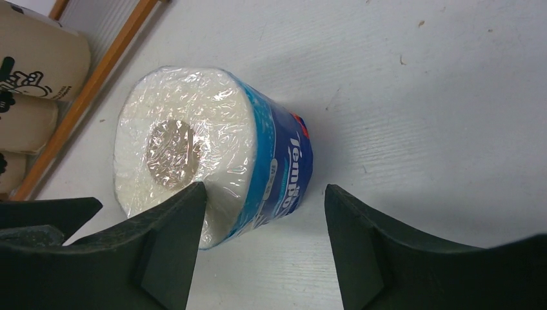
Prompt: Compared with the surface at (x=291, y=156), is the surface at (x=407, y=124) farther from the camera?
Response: Yes

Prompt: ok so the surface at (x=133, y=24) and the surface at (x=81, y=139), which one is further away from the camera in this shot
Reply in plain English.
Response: Comparing how far the surface at (x=133, y=24) and the surface at (x=81, y=139) are from the camera, the farther is the surface at (x=81, y=139).

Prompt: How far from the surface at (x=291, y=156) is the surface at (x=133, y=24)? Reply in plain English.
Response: A string stretched from the surface at (x=133, y=24) to the surface at (x=291, y=156) would measure 27.7 centimetres.

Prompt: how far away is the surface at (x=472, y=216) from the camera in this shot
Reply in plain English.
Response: The scene depth at the surface at (x=472, y=216) is 18.1 centimetres.

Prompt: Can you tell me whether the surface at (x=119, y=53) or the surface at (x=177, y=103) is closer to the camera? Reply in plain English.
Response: Looking at the surface at (x=119, y=53) and the surface at (x=177, y=103), the camera sits closer to the surface at (x=177, y=103).

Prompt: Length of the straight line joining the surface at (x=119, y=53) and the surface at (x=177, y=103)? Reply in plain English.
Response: Taking depth into account, the surface at (x=119, y=53) and the surface at (x=177, y=103) are 25.1 centimetres apart.

